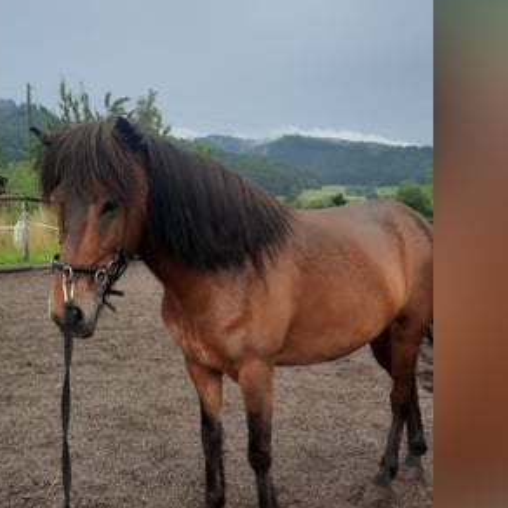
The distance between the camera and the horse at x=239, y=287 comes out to 2.1 m.
